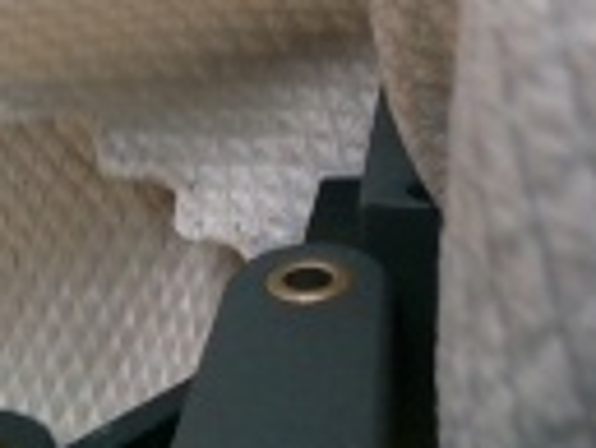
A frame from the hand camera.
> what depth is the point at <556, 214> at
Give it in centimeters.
About 5.8 centimeters
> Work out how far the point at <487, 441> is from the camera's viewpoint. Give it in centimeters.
About 6.5 centimeters
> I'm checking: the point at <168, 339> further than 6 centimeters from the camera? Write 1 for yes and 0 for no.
1
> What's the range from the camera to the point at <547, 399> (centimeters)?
About 6.1 centimeters
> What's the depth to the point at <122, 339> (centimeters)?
About 13.5 centimeters
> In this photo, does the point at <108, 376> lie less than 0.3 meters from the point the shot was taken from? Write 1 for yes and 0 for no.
1
